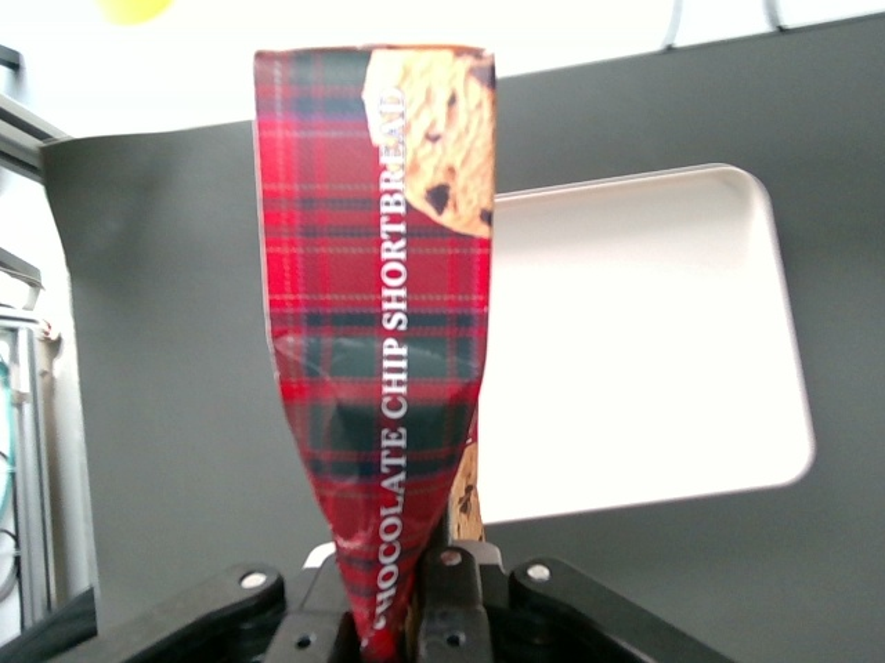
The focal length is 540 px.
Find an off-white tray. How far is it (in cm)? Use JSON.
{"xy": [651, 347], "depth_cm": 48.3}
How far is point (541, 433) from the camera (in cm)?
48.2
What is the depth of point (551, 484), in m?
0.479
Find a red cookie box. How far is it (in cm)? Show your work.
Position in the image: (380, 347)
Edges: (273, 356), (486, 351)
Span in pixels = sqrt((486 - 273)^2 + (356 - 351)^2) = 213 px
Real span ≈ 3.2 cm
Depth = focal length * real span / span in pixels = 540 * 3.2 / 213 = 8.1 cm
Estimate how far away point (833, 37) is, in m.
0.484
